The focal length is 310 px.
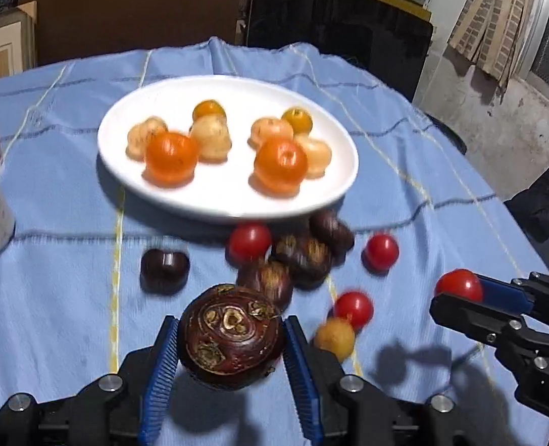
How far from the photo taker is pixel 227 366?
0.097 meters

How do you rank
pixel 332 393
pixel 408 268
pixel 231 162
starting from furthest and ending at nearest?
1. pixel 231 162
2. pixel 408 268
3. pixel 332 393

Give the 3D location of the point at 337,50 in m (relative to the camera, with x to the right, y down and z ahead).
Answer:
(0.550, -1.404, 2.225)

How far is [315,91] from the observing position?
485 mm

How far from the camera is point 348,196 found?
0.313m

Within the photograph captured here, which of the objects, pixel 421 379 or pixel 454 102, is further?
pixel 454 102

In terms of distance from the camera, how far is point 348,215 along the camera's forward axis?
11.56 inches

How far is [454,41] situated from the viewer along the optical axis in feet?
3.930

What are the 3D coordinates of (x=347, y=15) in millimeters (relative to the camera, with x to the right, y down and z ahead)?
(627, -1626, 2003)

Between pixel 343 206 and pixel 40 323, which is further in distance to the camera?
pixel 343 206

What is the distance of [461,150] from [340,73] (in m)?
1.056

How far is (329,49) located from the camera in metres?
2.310

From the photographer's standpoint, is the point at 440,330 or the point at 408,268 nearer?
the point at 440,330

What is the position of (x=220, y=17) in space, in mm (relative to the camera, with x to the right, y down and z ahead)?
(-187, -853, 1069)

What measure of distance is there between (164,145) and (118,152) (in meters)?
0.060

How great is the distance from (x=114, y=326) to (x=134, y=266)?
0.048 meters

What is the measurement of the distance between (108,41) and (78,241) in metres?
1.163

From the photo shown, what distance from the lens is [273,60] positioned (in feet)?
1.818

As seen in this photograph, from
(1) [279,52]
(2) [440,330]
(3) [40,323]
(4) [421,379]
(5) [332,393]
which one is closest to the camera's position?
(5) [332,393]

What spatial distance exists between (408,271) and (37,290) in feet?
0.997

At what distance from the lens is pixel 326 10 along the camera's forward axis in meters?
2.222

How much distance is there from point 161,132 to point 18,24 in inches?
46.30

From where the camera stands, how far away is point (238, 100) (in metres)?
0.378
